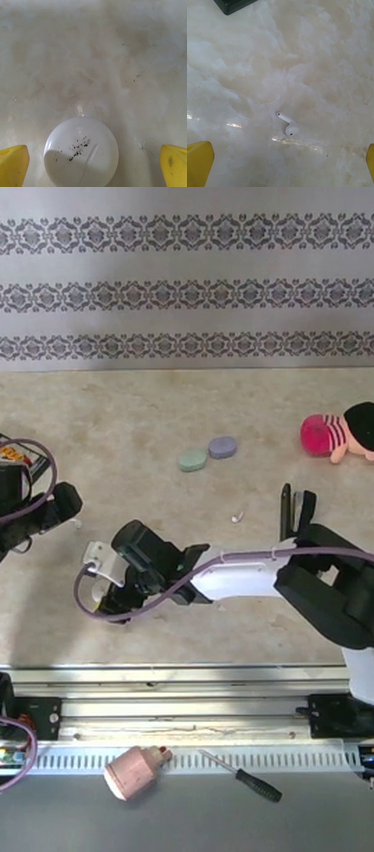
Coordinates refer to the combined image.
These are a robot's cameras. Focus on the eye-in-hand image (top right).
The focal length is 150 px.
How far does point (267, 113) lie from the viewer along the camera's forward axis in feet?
0.565

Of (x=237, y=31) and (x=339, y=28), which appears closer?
(x=237, y=31)

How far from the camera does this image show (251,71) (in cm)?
17.0

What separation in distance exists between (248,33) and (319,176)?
0.631ft

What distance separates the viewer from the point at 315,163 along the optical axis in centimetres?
18.8

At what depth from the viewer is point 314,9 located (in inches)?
8.36

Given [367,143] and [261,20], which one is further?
[367,143]

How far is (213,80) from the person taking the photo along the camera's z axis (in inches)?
6.09

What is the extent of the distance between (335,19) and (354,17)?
0.140ft

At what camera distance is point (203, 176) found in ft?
0.289

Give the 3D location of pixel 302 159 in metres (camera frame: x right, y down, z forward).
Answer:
(0.027, 0.079, 0.182)

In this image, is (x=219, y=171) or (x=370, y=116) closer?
(x=219, y=171)

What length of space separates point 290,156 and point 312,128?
4.4 centimetres

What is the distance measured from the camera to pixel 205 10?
6.25 inches

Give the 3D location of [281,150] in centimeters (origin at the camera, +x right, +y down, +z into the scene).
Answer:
(0.2, 6.5, 17.3)

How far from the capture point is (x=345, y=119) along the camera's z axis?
213mm

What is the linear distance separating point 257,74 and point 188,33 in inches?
2.99
